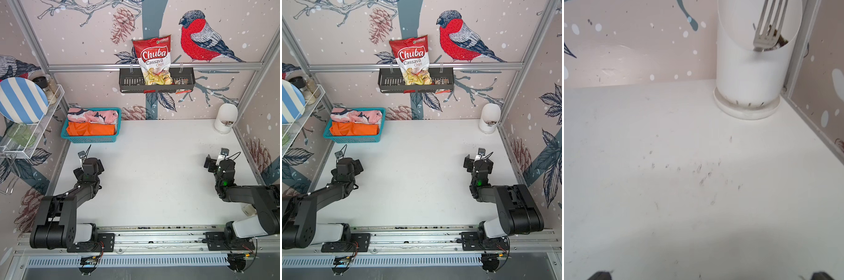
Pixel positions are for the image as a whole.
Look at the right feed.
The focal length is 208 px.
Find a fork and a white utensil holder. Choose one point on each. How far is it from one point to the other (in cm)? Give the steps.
Fork: at (770, 14), depth ≈ 27.8 cm
White utensil holder: at (749, 70), depth ≈ 29.4 cm
Offset in the image plane ≈ 6.7 cm
Depth offset = 29.4 - 27.8 = 1.6 cm
Total distance = √(offset in the image plane² + depth offset²) = √(6.7² + 1.6²) = 6.9 cm
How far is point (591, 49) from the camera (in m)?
0.391
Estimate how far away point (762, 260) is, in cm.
19.5
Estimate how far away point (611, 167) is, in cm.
25.9
